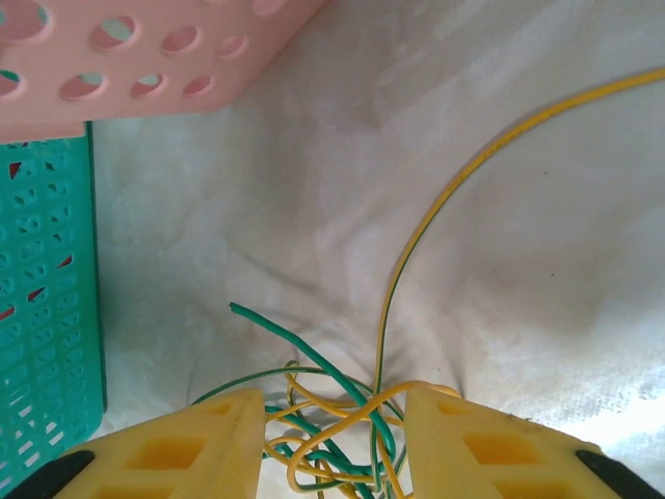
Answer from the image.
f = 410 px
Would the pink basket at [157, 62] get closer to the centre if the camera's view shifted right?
No
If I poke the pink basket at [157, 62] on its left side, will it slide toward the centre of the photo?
Yes
